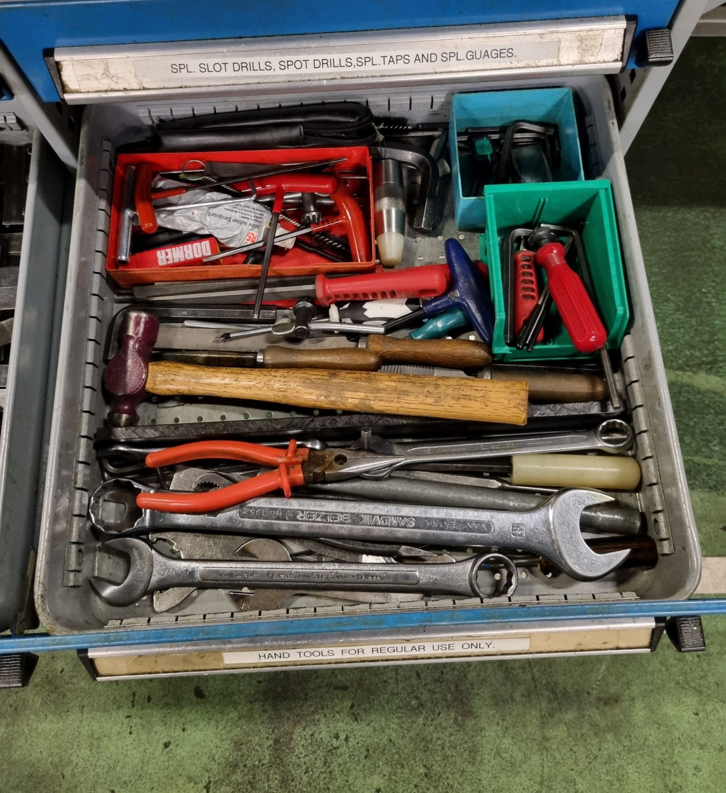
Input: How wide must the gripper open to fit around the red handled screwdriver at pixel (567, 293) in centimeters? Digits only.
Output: 3
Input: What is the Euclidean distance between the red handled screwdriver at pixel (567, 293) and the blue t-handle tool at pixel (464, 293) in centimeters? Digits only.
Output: 9
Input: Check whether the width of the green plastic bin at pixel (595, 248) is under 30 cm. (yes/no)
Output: Yes
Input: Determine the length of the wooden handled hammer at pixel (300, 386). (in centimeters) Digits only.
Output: 34
